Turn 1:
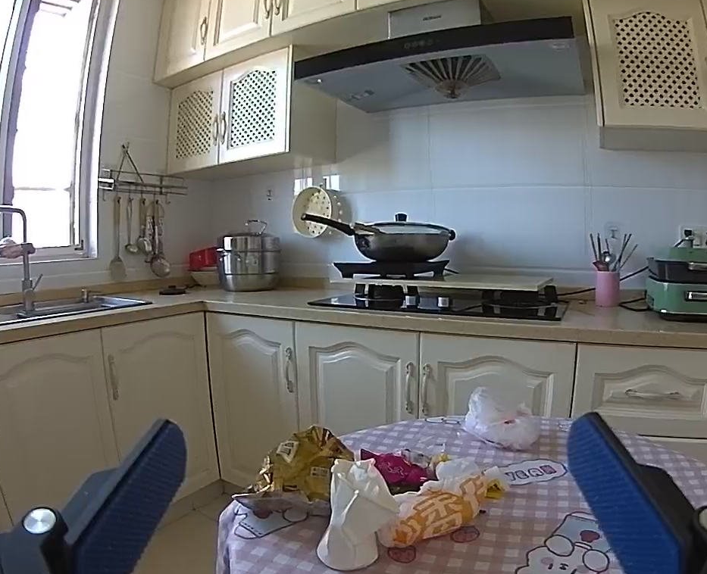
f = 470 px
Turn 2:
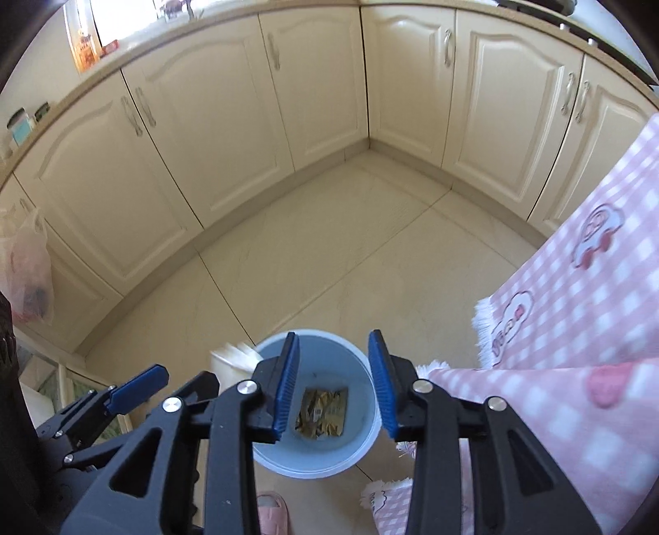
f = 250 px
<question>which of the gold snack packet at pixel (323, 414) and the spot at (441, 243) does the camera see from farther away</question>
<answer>spot at (441, 243)</answer>
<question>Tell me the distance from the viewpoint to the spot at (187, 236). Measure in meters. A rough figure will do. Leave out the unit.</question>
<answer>0.8</answer>
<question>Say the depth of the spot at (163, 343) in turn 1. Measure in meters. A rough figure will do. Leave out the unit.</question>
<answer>1.4</answer>
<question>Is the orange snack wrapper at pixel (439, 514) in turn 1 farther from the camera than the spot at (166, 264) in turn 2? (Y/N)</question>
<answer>N</answer>
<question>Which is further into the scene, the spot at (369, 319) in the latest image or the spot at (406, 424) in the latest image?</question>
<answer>spot at (369, 319) in the latest image</answer>
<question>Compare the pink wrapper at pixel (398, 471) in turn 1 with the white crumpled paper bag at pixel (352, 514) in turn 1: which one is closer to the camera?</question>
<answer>white crumpled paper bag</answer>
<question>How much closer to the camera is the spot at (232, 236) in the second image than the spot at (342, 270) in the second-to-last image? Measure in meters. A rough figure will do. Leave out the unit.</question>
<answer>0.6</answer>
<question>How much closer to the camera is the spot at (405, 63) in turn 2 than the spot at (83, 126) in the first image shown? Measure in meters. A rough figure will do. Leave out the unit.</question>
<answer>1.1</answer>
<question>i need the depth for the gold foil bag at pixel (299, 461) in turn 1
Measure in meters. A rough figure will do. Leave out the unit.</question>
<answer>0.5</answer>
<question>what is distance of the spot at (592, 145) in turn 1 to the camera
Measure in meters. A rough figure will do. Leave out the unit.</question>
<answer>1.4</answer>
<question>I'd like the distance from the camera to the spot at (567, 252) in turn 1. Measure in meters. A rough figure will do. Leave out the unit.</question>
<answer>1.5</answer>
